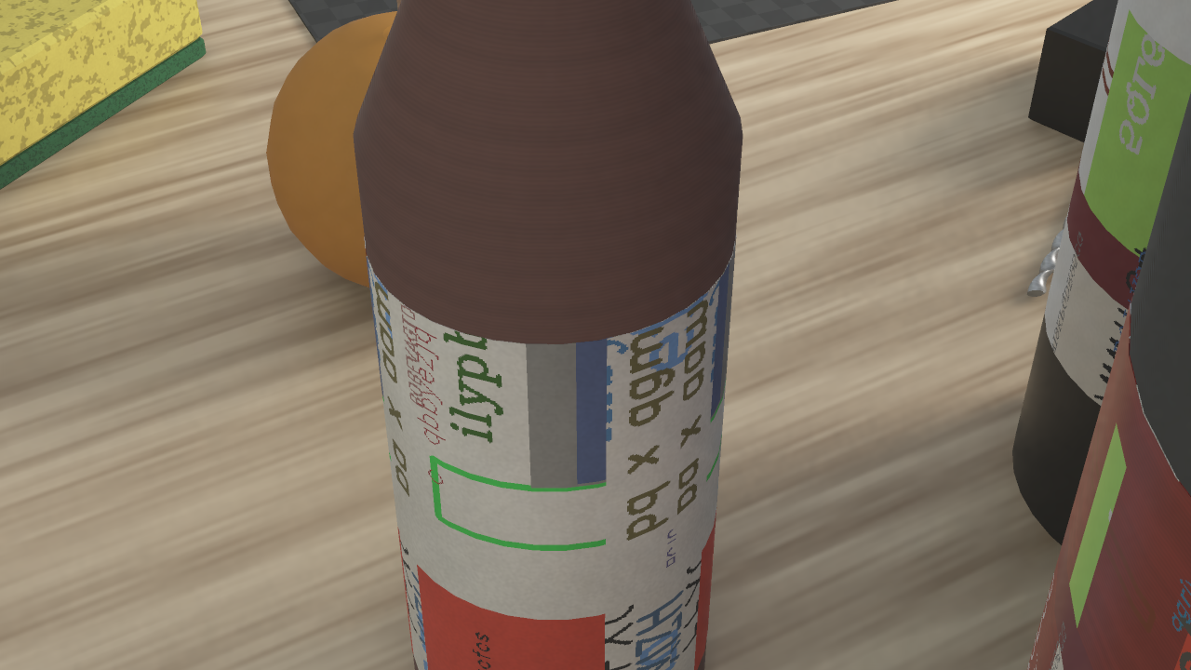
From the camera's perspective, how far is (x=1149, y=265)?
0.436ft

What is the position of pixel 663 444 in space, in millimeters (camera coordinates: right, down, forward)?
(10, 16, 232)

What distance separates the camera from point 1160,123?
0.868 ft

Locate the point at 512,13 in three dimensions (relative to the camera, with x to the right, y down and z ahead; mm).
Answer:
(-10, -40, 193)

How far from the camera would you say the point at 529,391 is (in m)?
0.218

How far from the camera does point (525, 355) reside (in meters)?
0.214

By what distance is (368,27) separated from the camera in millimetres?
367

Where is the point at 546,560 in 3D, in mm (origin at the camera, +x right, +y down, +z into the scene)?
(-8, 35, 240)

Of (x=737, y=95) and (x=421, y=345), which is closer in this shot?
(x=421, y=345)

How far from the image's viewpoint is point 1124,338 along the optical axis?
140 mm

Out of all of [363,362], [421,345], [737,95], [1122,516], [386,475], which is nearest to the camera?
[1122,516]

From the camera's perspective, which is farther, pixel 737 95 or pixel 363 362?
pixel 737 95

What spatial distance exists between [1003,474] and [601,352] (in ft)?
0.526

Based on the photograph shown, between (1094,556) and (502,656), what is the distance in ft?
0.441

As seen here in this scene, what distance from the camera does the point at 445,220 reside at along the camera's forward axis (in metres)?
0.203

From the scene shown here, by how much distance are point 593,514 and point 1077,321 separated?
0.120 meters

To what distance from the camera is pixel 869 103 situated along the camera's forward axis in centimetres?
46.7

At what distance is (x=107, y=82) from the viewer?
0.453 metres

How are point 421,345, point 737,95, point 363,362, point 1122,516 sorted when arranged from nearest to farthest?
point 1122,516, point 421,345, point 363,362, point 737,95

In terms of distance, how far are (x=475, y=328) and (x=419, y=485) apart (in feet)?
0.132

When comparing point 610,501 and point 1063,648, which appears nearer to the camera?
point 1063,648

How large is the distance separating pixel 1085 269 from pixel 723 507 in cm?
9.2

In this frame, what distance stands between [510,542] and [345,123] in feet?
0.475
